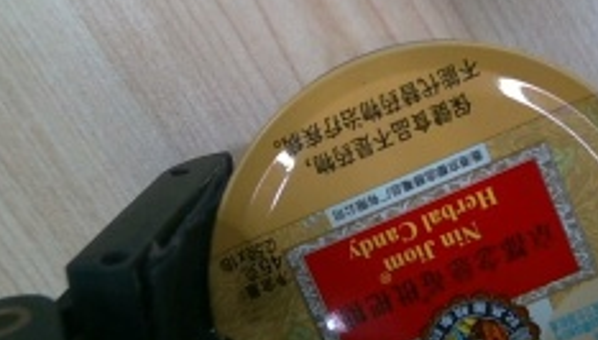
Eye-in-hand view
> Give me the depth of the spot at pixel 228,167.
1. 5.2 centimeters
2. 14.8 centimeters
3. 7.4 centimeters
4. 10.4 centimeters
4
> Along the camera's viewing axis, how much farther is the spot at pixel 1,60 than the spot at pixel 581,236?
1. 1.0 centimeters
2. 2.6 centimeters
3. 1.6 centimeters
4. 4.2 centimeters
4
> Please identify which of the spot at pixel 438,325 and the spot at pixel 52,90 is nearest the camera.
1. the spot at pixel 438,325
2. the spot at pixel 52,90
1
